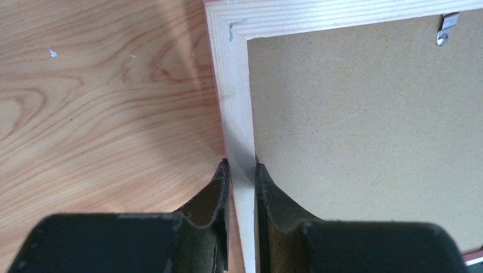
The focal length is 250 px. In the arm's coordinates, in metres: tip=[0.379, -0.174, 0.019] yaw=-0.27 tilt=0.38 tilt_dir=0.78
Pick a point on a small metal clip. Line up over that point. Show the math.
Small metal clip: pixel (448, 17)
Going straight down, the gripper lands at: (240, 158)
Error right in the image ≈ 0.112 m
Error up in the image ≈ 0.083 m
Image right, in the arm's axes = (cos(yaw), sin(yaw)) = (cos(-0.27), sin(-0.27)) = (0.964, -0.267)
Image up, in the arm's axes = (-sin(yaw), cos(yaw)) = (0.267, 0.964)
Move = error right × image right + error up × image up = 0.112 × (0.964, -0.267) + 0.083 × (0.267, 0.964) = (0.130, 0.050) m
New position = tip + move = (0.379, -0.174) + (0.130, 0.050) = (0.509, -0.124) m
Length of the move = √(0.130² + 0.050²) = 0.139 m
Lined up before moving (within 0.02 m)? 0.139 ≥ 0.02, so no
